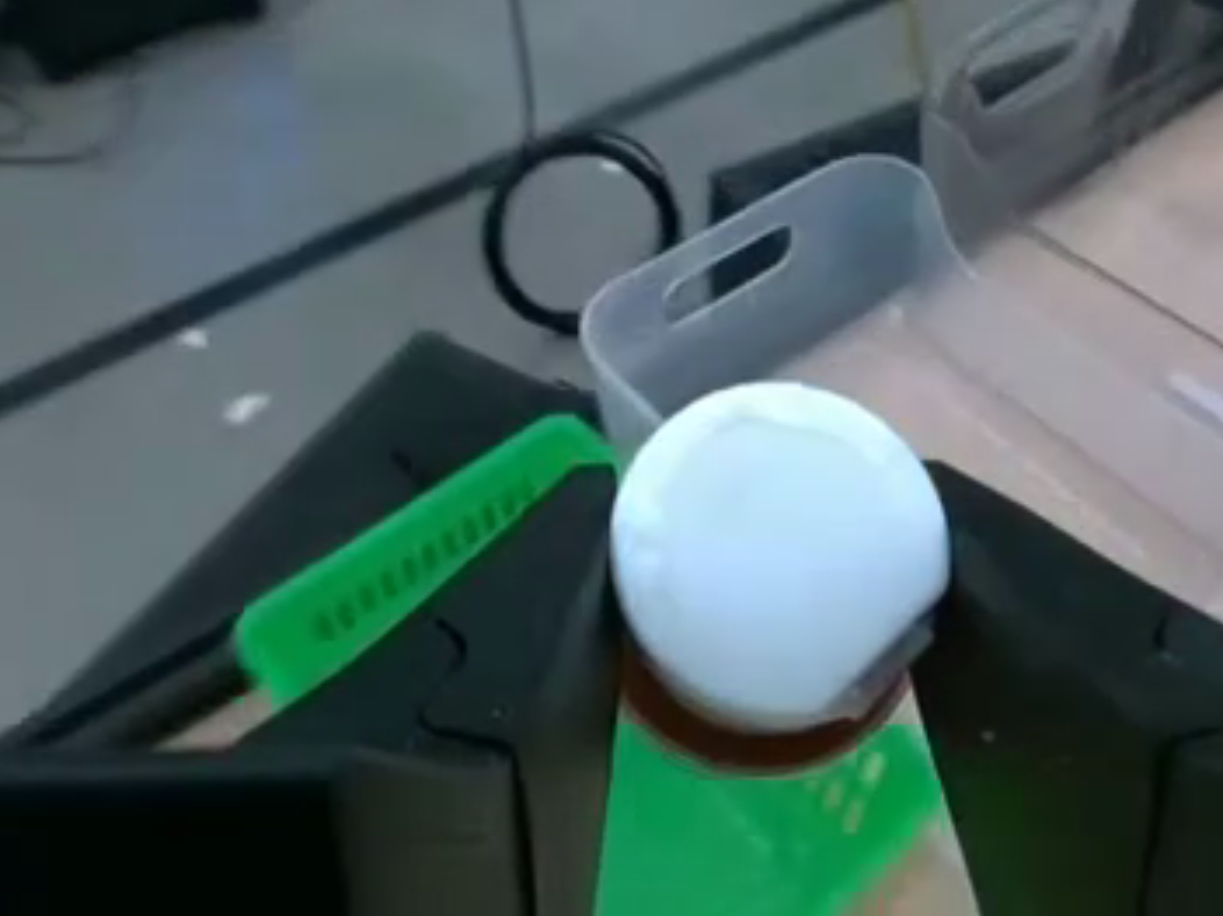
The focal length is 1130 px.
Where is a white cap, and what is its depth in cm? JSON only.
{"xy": [778, 513], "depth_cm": 8.7}
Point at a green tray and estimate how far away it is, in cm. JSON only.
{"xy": [768, 848], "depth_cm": 30.2}
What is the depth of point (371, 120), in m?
2.048
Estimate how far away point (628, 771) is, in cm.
31.8
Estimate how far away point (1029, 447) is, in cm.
39.9
